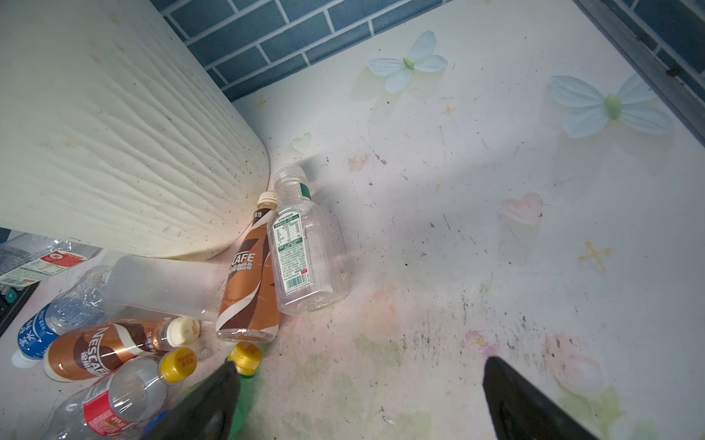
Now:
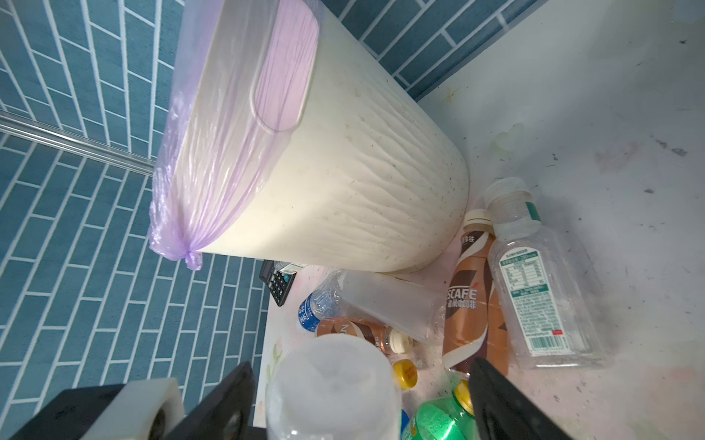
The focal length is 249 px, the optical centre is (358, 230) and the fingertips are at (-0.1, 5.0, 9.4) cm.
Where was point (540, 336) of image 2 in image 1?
[293, 277]
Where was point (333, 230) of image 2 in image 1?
[65, 168]
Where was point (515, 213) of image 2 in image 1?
[290, 189]
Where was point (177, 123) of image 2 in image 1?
out of view
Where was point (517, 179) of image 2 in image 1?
[296, 167]
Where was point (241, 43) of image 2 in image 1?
out of view
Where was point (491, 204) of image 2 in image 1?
[276, 185]
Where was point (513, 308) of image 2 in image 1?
[278, 261]
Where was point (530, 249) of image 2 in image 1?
[294, 213]
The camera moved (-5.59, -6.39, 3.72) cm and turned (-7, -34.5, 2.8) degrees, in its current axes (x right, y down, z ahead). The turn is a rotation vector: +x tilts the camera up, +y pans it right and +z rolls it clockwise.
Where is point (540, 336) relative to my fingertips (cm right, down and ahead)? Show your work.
In image 1: (293, 277)
Lens distortion: small
Without the rotation = (293, 277) rotated by (7, 34.5, -2.8) degrees = (450, 245)
Parallax in y = 245 − 336 = -91 px
Pixels from centre = 245 − 230 = 15 px
Depth = (focal length × move down − pixels from centre × move ahead) ÷ parallax = (249 × (-6.39) − 15 × 3.72) ÷ (-91) = (-1591.11 − 55.8) ÷ (-91) = -1646.91 ÷ (-91) = 18.1 cm
Right of the camera ≈ 13.2 cm
Down from the camera ≈ 7.2 cm
Offset = (right, down, depth) − fingertips = (13.2, 7.2, 18.1) − (-0.1, 5.0, 9.4) = (13.3, 2.2, 8.7) cm
Would closing now pinch that exact spot? no
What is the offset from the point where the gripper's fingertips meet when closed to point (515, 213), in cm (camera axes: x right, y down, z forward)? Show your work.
In image 1: (290, 189)
Lens distortion: small
Without the rotation = (290, 189) rotated by (7, 34.5, -2.8) degrees = (442, 155)
Parallax in x = 442 − 515 = -73 px
Pixels from centre = 442 − 358 = 84 px
Depth = (focal length × move right − pixels from centre × move ahead) ÷ parallax = (249 × (-5.59) − 84 × 3.72) ÷ (-73) = (-1391.91 − 312.48) ÷ (-73) = -1704.39 ÷ (-73) = 23.3 cm
Right of the camera = (x − centre x) × depth ÷ focal length = (515 − 358) × 23.3 ÷ 249 = 14.7 cm
Down from the camera = (y − centre y) × depth ÷ focal length = (213 − 230) × 23.3 ÷ 249 = -1.6 cm
Offset = (right, down, depth) − fingertips = (14.7, -1.6, 23.3) − (-0.1, 5.0, 9.4) = (14.8, -6.6, 13.9) cm
Would closing now pinch that exact spot? no
